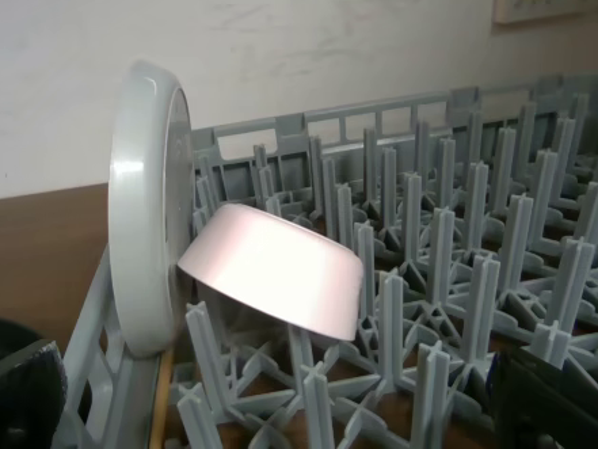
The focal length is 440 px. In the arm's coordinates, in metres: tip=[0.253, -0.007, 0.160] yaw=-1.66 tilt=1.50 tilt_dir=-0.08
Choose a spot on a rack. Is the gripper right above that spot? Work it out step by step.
Rack: at (579, 286)
Where the gripper would land: below the image
Gap right in the image ≈ 0.170 m
Gap up in the image ≈ 0.138 m
Image right, in the arm's axes = (cos(yaw), sin(yaw)) = (cos(-1.66), sin(-1.66)) = (-0.089, -0.996)
Image up, in the arm's axes = (-sin(yaw), cos(yaw)) = (0.996, -0.089)
Move = gap right × image right + gap up × image up = 0.170 × (-0.089, -0.996) + 0.138 × (0.996, -0.089) = (0.122, -0.182) m
New position = tip + move = (0.253, -0.007) + (0.122, -0.182) = (0.375, -0.189) m
Length of the move = √(0.122² + (-0.182)²) = 0.219 m
Lined up (within 0.02 m)? 0.219 ≥ 0.02, so no
